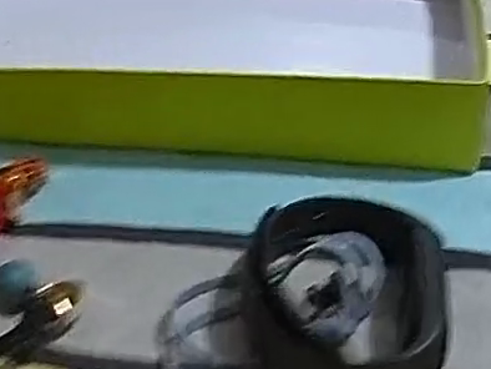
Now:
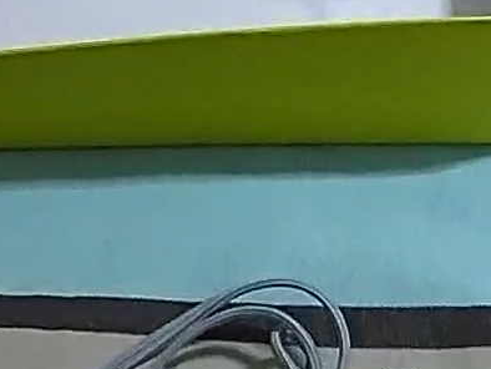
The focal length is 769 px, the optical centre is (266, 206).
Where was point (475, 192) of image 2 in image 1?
[445, 194]
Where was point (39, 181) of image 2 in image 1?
[156, 167]
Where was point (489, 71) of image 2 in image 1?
[458, 118]
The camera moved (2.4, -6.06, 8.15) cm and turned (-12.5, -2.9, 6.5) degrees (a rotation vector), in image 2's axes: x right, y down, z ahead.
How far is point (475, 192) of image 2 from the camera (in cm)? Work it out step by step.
Match in image 1: (445, 194)
Lens distortion: too large to triangulate
Depth by eye ≈ 15.2 cm
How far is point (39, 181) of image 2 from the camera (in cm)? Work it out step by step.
Match in image 1: (156, 167)
Lens distortion: too large to triangulate
Depth by eye ≈ 17.4 cm
